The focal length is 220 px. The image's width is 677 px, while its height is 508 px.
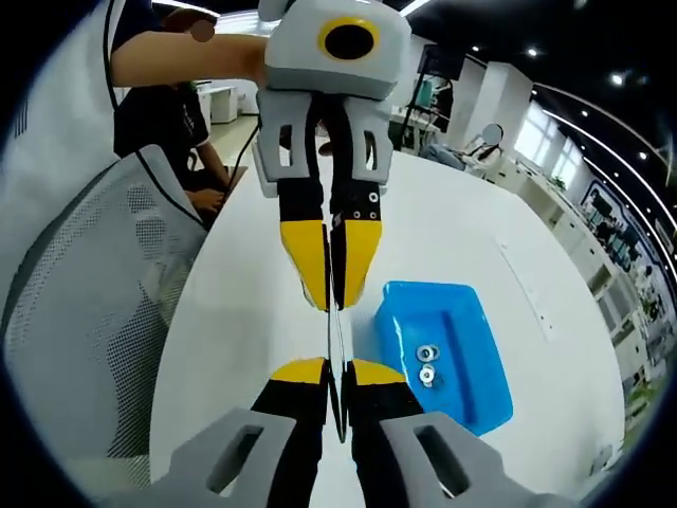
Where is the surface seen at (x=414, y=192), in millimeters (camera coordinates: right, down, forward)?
(178, -163, 509)

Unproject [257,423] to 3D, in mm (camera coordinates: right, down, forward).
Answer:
(-25, 49, 50)

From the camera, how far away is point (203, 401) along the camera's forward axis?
143 millimetres

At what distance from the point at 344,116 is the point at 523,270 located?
512 mm

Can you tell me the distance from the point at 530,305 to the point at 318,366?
0.44 meters

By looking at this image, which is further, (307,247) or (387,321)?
(387,321)

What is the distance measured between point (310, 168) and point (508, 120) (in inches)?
187.70

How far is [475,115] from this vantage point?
3.06 m

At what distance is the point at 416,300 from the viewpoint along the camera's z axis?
24.0 centimetres

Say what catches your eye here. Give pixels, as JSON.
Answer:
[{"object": "tweezers", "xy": [336, 333]}]

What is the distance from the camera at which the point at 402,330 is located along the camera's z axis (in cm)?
24.0

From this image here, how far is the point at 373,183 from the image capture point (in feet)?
0.38

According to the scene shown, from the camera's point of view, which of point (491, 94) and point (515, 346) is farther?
point (491, 94)

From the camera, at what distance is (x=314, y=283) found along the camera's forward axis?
10.9cm

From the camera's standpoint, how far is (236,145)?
237.9cm

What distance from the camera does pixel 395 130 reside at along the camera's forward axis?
2048mm

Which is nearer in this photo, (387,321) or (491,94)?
(387,321)

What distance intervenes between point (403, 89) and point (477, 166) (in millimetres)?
2398
